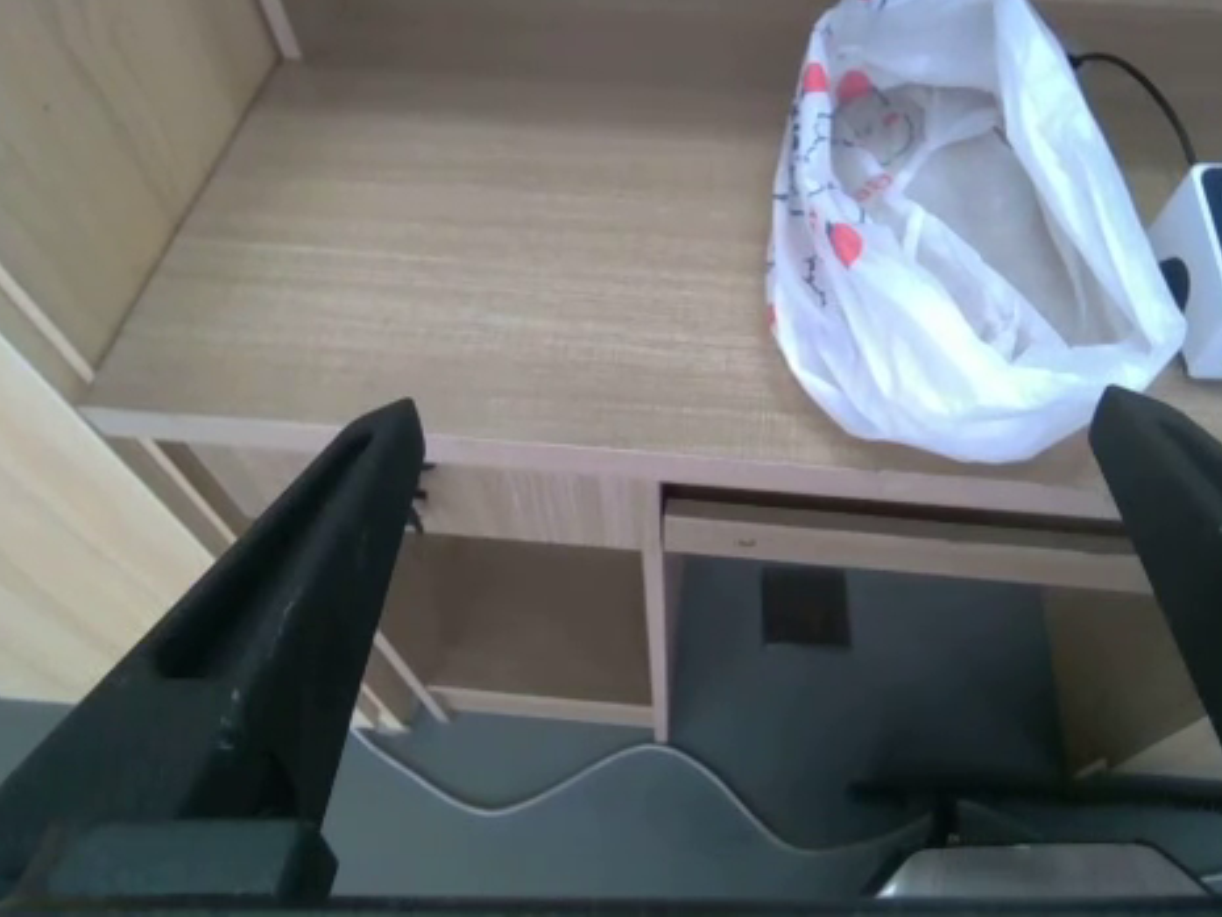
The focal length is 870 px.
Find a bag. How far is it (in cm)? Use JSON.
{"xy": [992, 361], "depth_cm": 38.1}
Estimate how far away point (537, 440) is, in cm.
45.3
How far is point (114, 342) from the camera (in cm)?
48.8
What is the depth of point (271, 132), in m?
0.588
